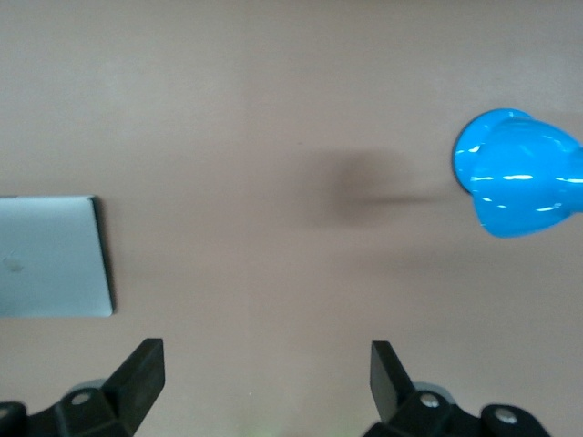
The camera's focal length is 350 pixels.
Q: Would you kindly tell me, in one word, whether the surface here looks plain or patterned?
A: Plain
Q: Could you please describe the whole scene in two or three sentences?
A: A silver laptop-like device lies at the left edge of a plain, pale surface, and a glossy blue object with a rounded, flared shape is at the right edge. Two black gripper fingers with metal screws reach in from the bottom of the view. The middle of the surface is empty apart from a soft shadow.
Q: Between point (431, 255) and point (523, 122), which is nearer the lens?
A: It looks like point (523, 122) is nearer.
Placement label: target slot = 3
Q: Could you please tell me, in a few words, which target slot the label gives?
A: Slot 3
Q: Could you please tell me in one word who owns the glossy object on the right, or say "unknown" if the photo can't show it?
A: Unknown
